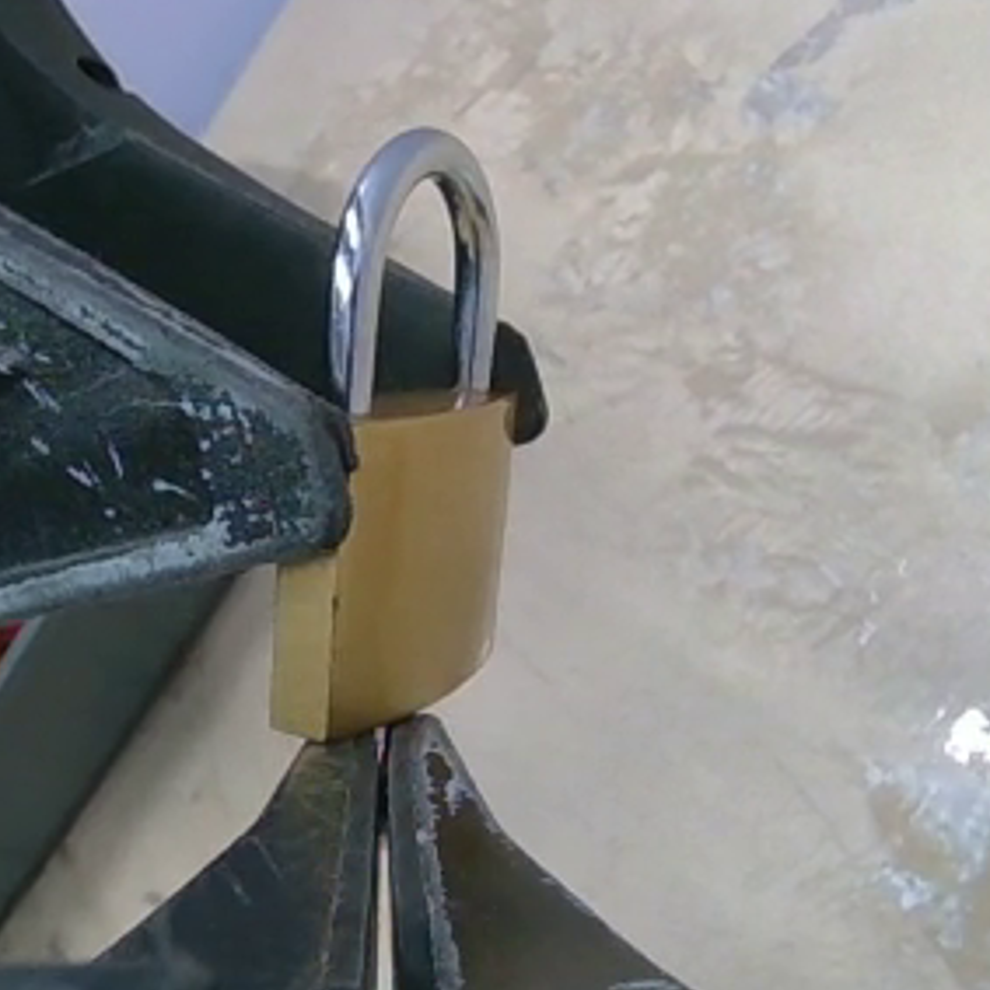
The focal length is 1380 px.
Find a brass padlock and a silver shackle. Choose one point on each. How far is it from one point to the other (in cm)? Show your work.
Brass padlock: pixel (383, 617), depth: about 13.1 cm
Silver shackle: pixel (421, 155), depth: about 12.9 cm
Offset across the image: about 4.4 cm
Depth offset = 13.1 - 12.9 = 0.2 cm
Straight-line distance = sqrt(offset across the image^2 + depth offset^2) = sqrt(4.4^2 + 0.2^2) = 4.4 cm
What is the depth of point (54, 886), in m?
0.47
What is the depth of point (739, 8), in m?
0.41
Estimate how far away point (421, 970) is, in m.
0.08
